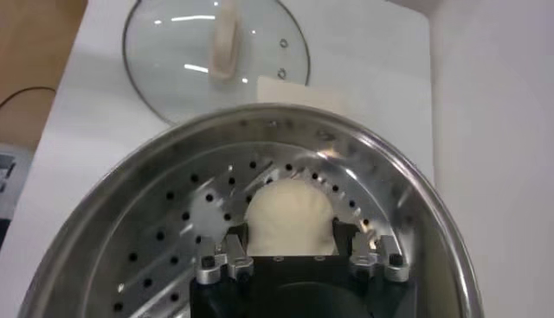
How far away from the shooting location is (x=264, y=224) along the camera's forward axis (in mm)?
221

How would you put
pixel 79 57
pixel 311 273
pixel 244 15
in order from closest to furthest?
pixel 311 273 < pixel 79 57 < pixel 244 15

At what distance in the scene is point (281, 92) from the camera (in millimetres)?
238

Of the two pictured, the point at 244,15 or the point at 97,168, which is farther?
the point at 244,15

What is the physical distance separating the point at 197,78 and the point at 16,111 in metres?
1.006

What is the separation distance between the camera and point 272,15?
49.1 cm

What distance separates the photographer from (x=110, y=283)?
211 millimetres

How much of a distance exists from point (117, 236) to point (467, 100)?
21.13 inches

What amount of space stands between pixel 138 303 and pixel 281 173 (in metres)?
0.158

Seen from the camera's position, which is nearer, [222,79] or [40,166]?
[40,166]

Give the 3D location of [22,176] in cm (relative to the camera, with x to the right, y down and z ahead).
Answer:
(-71.1, 3.4, 78.0)

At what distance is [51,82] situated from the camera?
41.85 inches

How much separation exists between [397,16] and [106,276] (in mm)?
630

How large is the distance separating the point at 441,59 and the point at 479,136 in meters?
0.186

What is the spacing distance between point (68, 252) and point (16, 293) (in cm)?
25.8

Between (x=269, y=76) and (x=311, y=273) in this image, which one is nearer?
(x=311, y=273)

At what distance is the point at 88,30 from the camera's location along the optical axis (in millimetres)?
409

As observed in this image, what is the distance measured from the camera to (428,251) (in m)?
0.241

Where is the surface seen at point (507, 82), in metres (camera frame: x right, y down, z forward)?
(0.337, -0.121, 0.415)

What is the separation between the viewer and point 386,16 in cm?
55.3

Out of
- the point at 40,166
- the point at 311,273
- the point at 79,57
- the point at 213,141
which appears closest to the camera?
the point at 311,273

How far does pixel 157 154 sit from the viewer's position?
0.686 ft

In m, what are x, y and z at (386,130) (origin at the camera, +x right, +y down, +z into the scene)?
(0.187, -0.060, 0.495)
